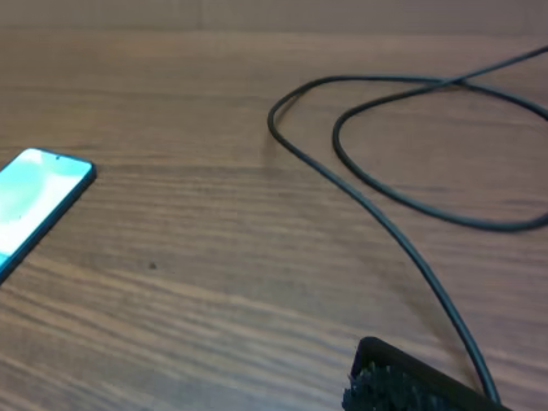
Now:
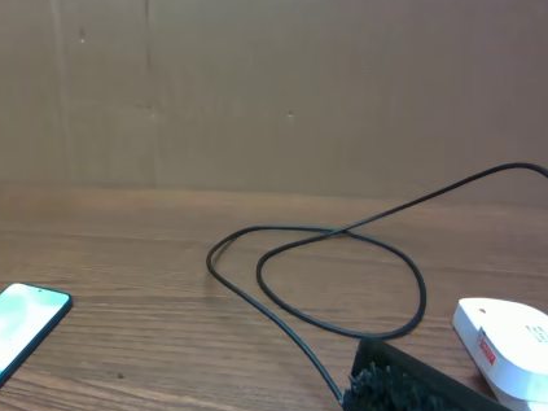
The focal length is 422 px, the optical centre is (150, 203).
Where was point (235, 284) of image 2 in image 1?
[305, 152]
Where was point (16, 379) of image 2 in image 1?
[28, 264]
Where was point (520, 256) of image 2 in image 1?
out of view
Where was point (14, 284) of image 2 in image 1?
[28, 150]
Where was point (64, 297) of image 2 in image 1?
[85, 166]
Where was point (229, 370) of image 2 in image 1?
[293, 263]
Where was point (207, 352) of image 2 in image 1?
[265, 239]
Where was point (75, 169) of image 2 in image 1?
[104, 8]
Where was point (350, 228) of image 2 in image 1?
[467, 78]
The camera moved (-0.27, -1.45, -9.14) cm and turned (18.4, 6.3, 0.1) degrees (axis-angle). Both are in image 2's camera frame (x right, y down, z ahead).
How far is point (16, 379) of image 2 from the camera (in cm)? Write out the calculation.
Same point in image 1: (28, 264)
Lens distortion: small
Without the rotation = (28, 264) rotated by (-18.4, -6.3, -0.1) degrees = (-41, 421)
Disparity in x = -41 - 16 = -57 px
Pixels from centre = -41 - 150 = -191 px
Depth = (focal length × move right - pixels from centre × move ahead) / disparity = (422 × (-0.27) - (-191) × (-9.14)) / (-57) = (-113.94 - 1745.74) / (-57) = -1859.68 / (-57) = 32.6 cm
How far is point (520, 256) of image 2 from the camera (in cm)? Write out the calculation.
Same point in image 1: out of view, so can't triangulate
Depth ≈ 44.1 cm
